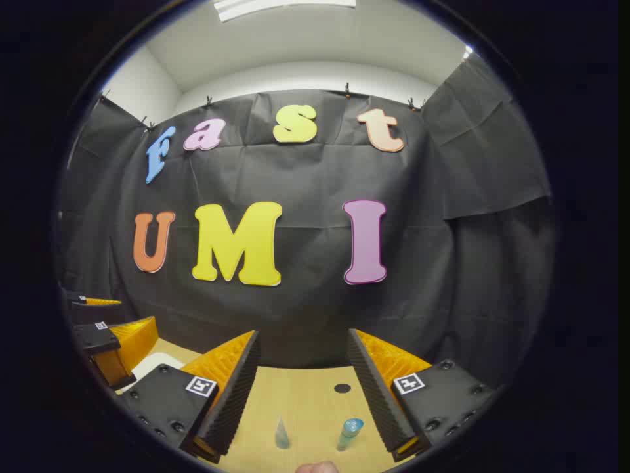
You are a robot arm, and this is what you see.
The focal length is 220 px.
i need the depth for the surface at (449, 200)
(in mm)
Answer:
The surface at (449, 200) sits about 831 mm away.
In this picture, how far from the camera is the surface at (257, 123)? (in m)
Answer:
Looks like 0.848 m.
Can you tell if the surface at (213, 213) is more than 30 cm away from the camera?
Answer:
Yes.
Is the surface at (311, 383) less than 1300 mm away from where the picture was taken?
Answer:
Yes.
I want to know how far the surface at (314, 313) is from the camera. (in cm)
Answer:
It's about 72.9 cm away.
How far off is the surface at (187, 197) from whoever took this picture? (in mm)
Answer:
The surface at (187, 197) sits about 811 mm away.
